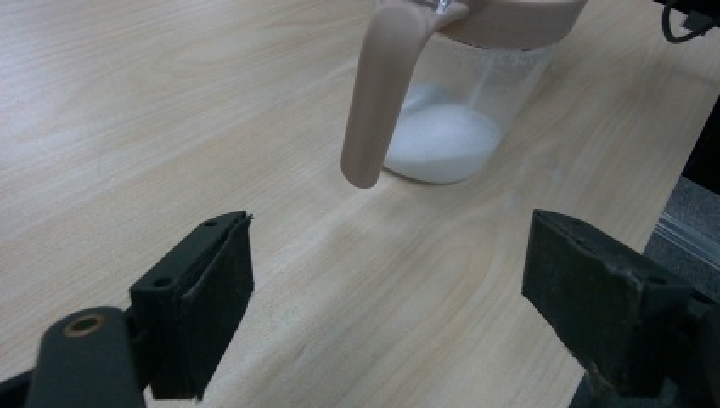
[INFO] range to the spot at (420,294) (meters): 0.149
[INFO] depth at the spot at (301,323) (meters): 0.136
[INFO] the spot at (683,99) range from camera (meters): 0.259
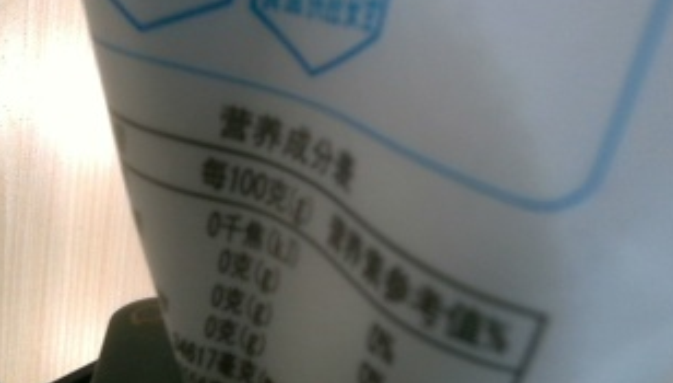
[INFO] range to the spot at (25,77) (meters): 0.183
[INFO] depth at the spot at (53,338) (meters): 0.239
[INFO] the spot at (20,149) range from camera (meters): 0.188
